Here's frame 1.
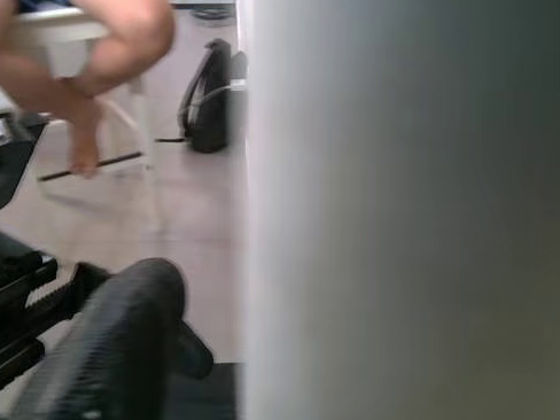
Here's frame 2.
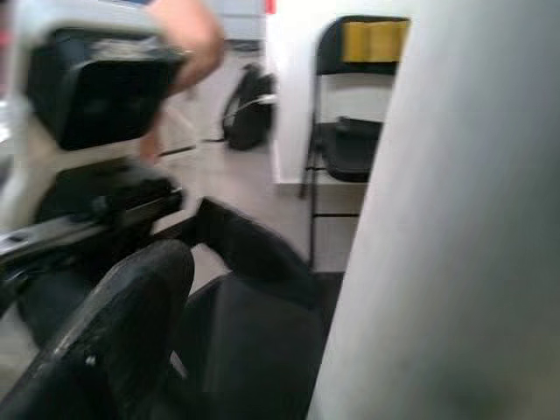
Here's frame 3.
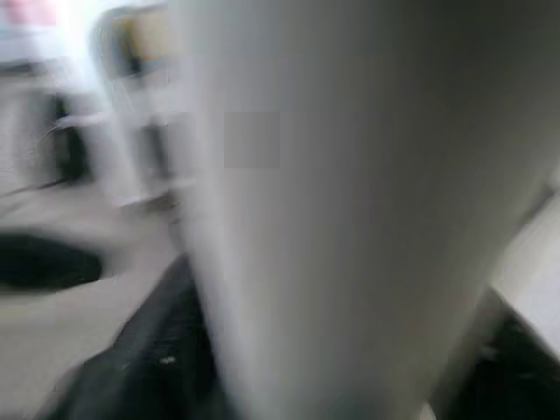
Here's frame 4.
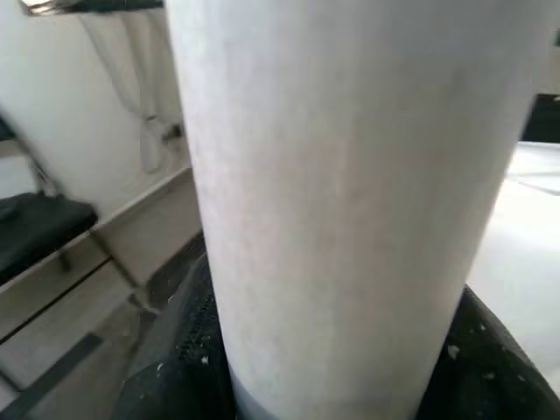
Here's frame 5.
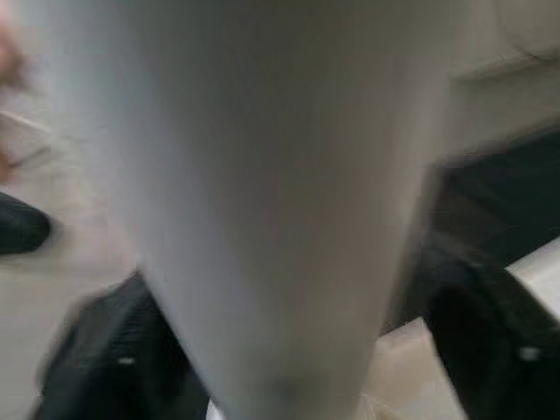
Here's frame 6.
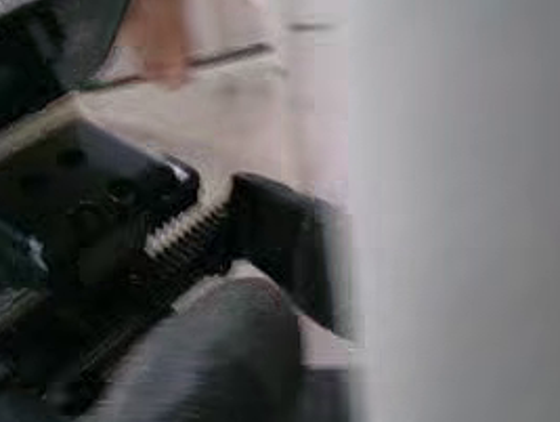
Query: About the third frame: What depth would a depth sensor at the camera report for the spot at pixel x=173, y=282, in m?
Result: 0.065 m
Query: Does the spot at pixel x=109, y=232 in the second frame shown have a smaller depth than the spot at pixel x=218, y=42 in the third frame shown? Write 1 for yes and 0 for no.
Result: 0
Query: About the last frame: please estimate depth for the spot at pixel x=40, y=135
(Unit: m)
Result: 0.182 m
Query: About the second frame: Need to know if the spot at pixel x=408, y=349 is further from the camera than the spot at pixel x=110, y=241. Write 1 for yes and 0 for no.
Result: 0
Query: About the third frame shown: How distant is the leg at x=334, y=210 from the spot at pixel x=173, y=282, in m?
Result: 0.035 m
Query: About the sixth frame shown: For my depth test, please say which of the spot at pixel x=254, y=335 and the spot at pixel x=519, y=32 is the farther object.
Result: the spot at pixel x=254, y=335
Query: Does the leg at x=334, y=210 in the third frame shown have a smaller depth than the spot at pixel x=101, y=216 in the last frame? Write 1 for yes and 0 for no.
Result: 1
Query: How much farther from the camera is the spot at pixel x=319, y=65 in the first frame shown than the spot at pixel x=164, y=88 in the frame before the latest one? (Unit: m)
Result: 0.029 m
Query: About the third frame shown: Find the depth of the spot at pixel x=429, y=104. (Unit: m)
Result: 0.039 m
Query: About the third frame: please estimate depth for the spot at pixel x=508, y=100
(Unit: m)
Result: 0.040 m
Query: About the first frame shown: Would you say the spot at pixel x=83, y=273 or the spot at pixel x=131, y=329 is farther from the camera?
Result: the spot at pixel x=83, y=273
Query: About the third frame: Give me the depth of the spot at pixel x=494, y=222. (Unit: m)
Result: 0.049 m
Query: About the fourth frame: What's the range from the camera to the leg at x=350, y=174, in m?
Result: 0.046 m
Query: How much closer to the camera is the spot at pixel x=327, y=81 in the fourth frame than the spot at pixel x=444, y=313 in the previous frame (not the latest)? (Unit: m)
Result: 0.036 m
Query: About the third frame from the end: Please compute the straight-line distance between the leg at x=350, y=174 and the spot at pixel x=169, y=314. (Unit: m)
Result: 0.042 m
